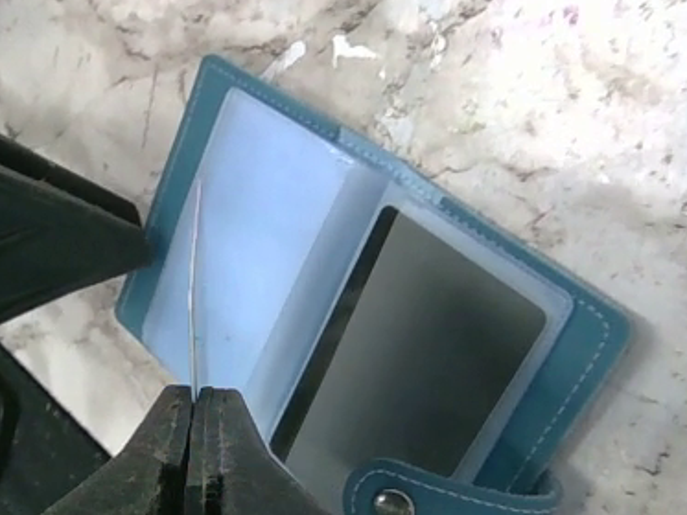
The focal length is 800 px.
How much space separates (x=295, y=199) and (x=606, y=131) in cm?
8.5

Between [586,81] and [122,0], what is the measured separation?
0.203 metres

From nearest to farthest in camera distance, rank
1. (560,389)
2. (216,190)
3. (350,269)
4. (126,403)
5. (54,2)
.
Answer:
(560,389) < (350,269) < (216,190) < (126,403) < (54,2)

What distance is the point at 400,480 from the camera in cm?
17.0

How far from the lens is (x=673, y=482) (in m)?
0.175

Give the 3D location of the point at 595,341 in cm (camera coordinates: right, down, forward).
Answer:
(5.3, 1.8, 17.8)

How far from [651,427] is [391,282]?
0.229 feet

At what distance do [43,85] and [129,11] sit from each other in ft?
0.237

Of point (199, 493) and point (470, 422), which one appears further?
point (470, 422)

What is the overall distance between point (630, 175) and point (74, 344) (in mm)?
241

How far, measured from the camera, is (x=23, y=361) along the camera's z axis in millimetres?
366

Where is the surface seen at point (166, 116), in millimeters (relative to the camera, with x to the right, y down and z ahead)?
(-67, -53, 298)

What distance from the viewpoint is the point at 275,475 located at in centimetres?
9.7

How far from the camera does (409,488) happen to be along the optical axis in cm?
17.0

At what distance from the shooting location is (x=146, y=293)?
277 millimetres

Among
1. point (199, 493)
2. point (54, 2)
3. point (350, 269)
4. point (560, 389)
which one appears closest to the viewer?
point (199, 493)

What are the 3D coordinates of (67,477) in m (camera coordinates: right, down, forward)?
(-0.123, 0.098, 0.339)

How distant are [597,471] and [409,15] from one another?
12.8cm

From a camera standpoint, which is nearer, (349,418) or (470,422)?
(470,422)

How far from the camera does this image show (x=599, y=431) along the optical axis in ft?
0.610

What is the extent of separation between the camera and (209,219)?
0.256 metres

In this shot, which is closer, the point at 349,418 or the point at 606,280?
the point at 606,280

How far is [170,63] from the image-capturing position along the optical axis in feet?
0.974
